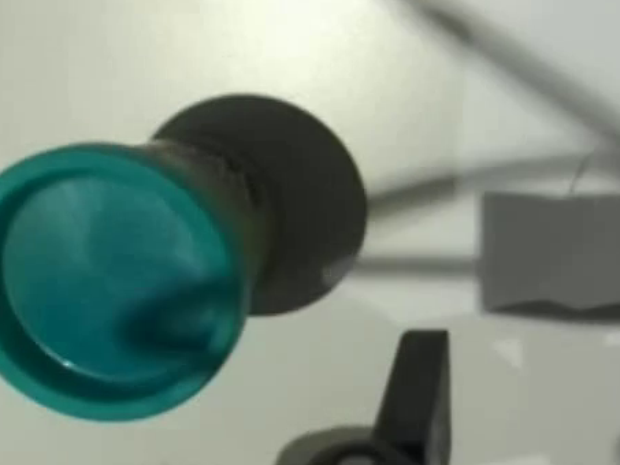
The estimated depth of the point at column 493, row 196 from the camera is 0.226 m.
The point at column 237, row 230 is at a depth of 0.192 m.
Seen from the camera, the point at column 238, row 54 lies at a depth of 0.230 m.
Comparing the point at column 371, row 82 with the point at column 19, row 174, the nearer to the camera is the point at column 19, row 174.
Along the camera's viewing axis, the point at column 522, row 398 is 0.238 m out.
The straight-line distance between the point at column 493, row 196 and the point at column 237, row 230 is 0.064 m.
